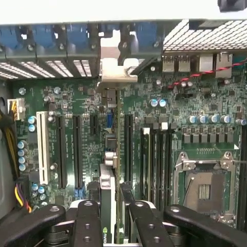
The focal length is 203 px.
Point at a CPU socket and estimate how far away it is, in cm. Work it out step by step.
Location: (206, 188)
Opposite edges: (175, 184), (234, 186)
Apparent span = sqrt((234 - 175)^2 + (186 - 184)^2) = 59 px
Actual span: about 7.6 cm
Distance = focal length * actual span / apparent span = 203 * 7.6 / 59 = 26.1 cm
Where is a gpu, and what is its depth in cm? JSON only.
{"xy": [108, 206], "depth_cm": 13.3}
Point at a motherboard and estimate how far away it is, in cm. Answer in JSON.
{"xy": [175, 103], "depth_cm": 24.1}
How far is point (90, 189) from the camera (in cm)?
13.9
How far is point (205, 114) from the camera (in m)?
0.24
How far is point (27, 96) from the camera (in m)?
0.24
